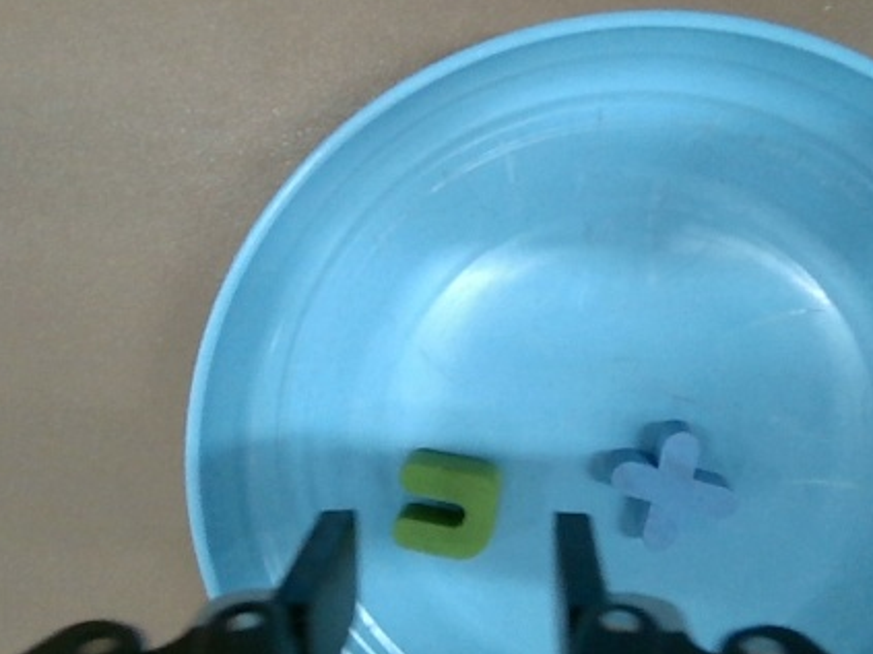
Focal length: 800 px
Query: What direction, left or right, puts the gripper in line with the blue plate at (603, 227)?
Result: right
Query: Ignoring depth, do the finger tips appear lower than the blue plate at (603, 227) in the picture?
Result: yes
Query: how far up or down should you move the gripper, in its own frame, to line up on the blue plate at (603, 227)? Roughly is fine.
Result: up 7cm
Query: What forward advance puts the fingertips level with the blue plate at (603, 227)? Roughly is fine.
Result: 3cm
